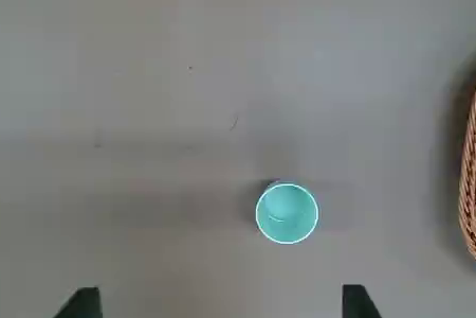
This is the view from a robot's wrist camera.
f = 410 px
Q: Moving forward 0.2 meters along where it's aimed, does the hand stay short of the green cup at (288, 212)? (Y/N)
A: Y
Q: How far do I need to slide sideways to line up with the green cup at (288, 212)? A rough figure will do.
A: 0.06 meters to the right
